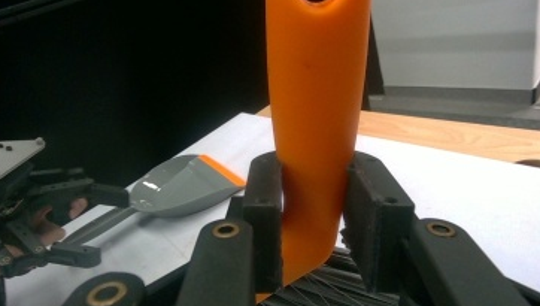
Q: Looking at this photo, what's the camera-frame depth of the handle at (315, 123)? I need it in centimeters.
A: ~8.4 cm
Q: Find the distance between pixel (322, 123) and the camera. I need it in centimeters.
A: ~8.4 cm
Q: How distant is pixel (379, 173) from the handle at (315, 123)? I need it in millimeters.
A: ~23 mm
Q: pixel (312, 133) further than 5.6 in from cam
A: nope
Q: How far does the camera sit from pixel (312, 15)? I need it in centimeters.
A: ~7.4 cm
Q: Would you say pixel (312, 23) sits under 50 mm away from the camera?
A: nope
